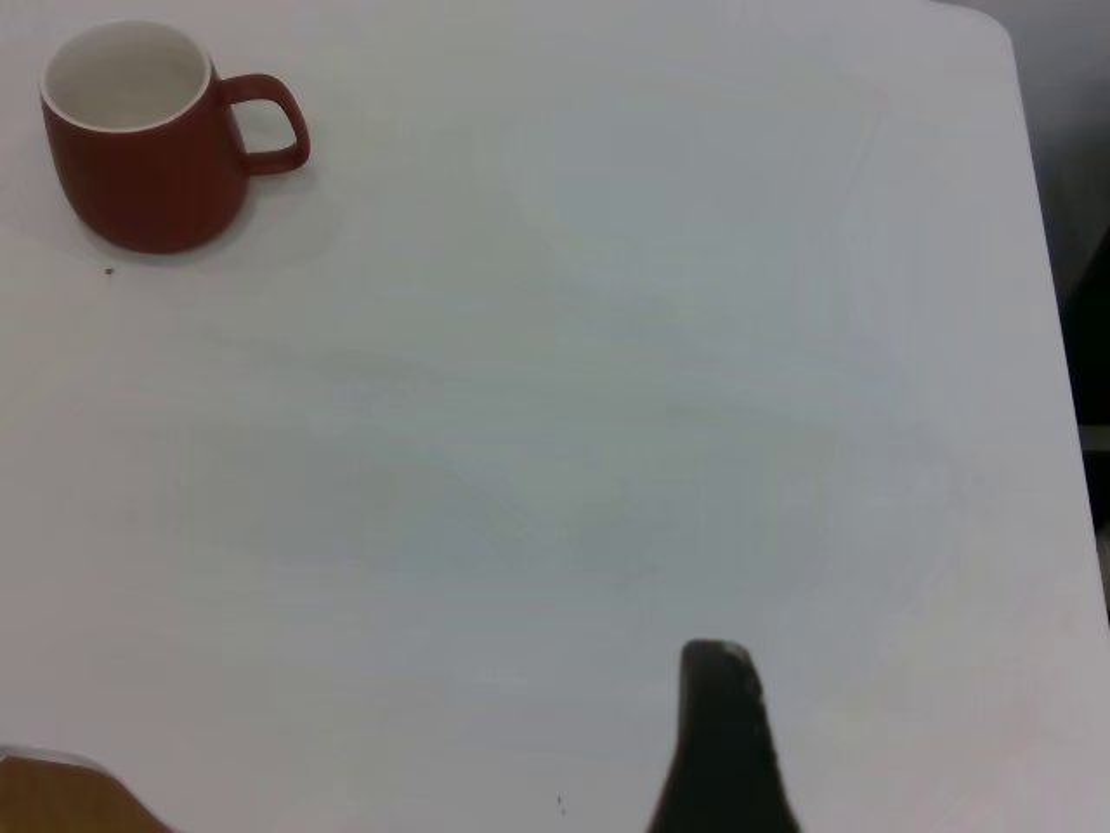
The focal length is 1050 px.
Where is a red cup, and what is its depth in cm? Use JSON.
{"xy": [150, 176], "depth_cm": 51.2}
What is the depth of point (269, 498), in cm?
50.3
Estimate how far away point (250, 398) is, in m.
0.529
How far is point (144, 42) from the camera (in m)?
0.524
